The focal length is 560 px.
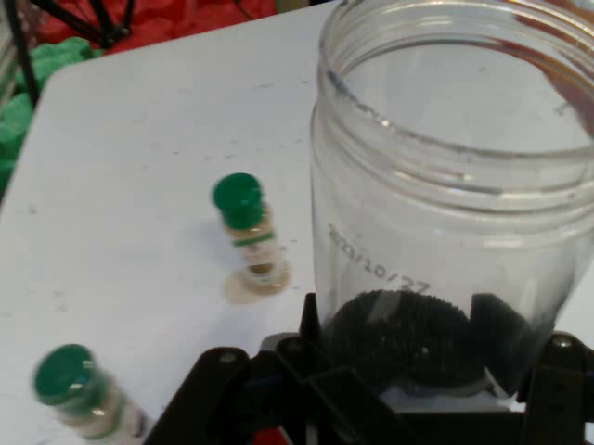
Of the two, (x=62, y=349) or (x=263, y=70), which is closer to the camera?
(x=62, y=349)

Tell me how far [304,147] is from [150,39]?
0.50 m

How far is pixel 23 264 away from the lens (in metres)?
0.53

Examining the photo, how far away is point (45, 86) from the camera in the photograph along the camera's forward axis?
30.01 inches

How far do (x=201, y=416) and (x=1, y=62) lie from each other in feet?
3.19

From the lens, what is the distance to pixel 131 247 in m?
0.52

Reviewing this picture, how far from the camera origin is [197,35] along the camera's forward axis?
78.6cm

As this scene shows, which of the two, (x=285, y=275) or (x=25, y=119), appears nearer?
(x=285, y=275)

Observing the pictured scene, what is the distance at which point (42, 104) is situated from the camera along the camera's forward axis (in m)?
0.73

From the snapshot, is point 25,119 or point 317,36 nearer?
point 317,36

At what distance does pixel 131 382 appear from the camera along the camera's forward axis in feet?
1.38

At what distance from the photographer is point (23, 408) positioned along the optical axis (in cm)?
42.3

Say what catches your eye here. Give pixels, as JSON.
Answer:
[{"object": "jar", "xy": [456, 212]}]

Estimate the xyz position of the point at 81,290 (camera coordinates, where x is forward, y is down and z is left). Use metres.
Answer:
(0.494, 0.060, 0.189)

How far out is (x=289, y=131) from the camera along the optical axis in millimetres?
590

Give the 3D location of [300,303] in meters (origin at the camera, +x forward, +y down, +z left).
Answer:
(0.437, 0.064, -0.002)

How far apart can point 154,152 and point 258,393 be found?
20.50 inches

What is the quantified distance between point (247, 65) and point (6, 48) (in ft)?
1.60
